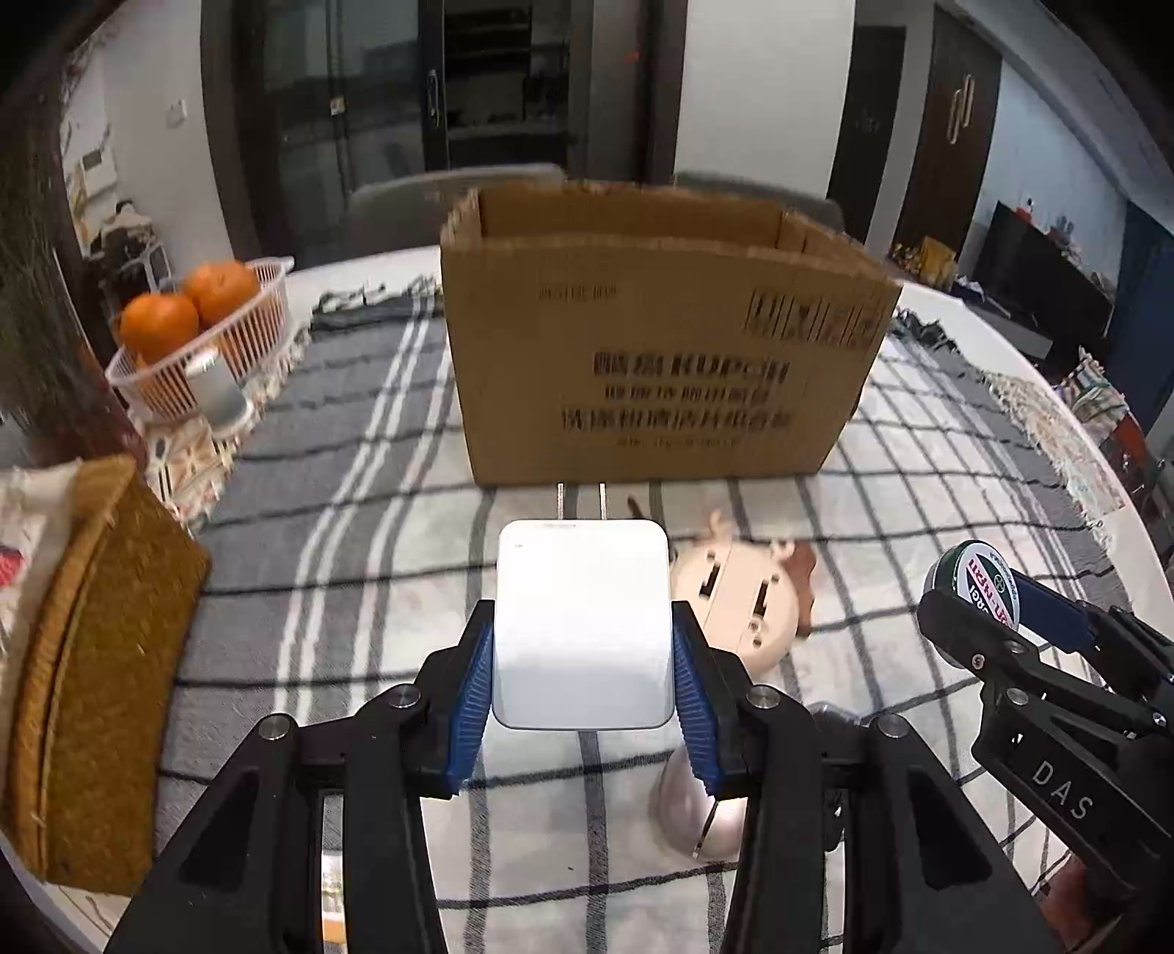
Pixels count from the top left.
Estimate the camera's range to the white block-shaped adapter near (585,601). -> 0.106 metres
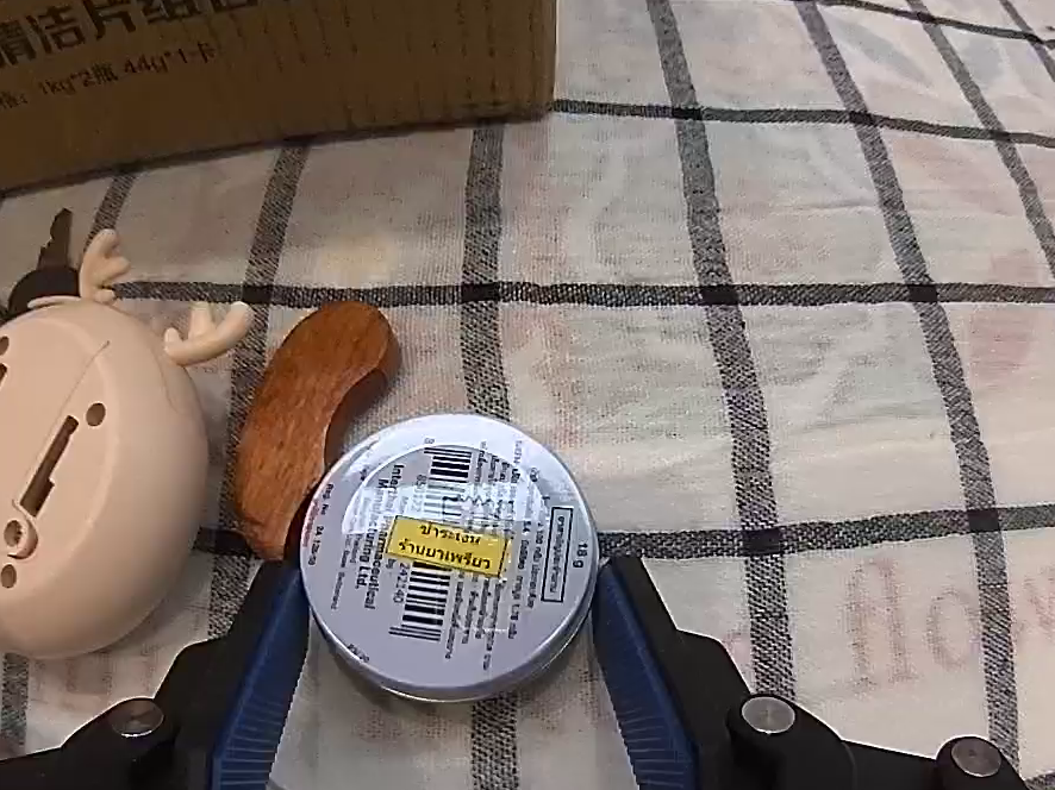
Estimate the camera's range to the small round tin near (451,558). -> 0.114 metres
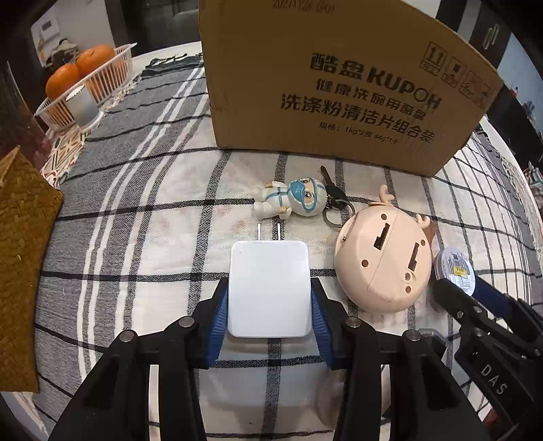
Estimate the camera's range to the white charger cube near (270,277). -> 0.106 metres
